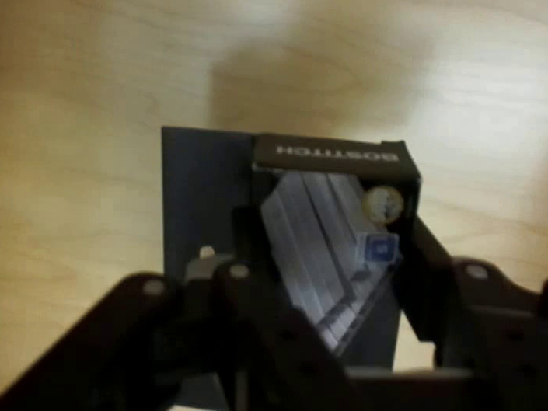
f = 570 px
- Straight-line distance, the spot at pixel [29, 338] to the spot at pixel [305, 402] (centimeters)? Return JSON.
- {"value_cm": 25.3}
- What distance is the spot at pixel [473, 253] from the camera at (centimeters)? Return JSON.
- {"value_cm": 26.1}
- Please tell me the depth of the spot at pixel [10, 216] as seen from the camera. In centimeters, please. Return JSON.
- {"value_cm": 26.3}
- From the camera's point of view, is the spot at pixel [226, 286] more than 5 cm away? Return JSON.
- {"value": true}
